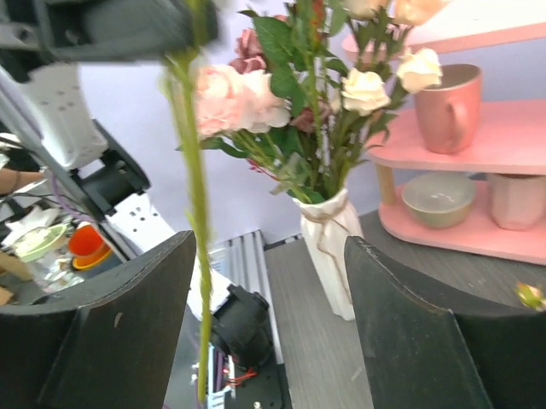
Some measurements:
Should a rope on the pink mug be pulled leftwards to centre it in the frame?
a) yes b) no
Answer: a) yes
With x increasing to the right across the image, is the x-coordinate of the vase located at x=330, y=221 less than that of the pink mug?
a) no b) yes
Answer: b) yes
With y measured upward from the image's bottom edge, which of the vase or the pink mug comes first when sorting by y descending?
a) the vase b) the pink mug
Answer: b) the pink mug
